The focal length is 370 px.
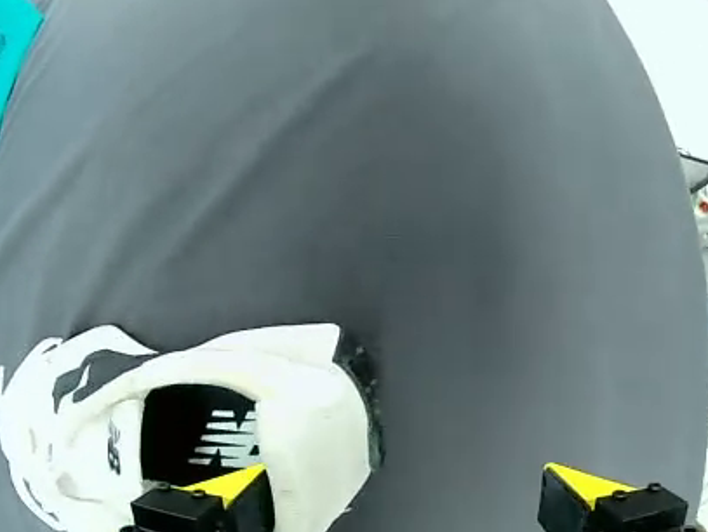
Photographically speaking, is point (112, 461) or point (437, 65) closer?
point (112, 461)

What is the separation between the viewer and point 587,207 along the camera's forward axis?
209mm

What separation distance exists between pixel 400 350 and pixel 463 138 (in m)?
0.137

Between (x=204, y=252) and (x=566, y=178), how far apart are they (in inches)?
9.23

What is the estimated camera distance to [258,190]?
21.5 centimetres

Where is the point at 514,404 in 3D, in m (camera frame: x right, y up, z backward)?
(0.096, -0.082, -0.195)

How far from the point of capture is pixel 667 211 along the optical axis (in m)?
0.208

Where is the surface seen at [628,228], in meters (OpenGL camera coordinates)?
(0.190, 0.036, -0.207)

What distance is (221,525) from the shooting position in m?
0.065

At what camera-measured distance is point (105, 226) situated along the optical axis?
21.7 centimetres

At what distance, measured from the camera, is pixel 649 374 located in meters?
0.194

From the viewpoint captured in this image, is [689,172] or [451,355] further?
[689,172]

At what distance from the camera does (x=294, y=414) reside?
0.315ft

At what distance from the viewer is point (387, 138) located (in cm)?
21.7

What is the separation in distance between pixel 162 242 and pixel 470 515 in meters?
0.265

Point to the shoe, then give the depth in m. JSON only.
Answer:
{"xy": [301, 430], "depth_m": 0.094}

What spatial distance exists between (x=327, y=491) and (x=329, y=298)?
12.0 cm

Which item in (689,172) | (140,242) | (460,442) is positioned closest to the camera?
(460,442)
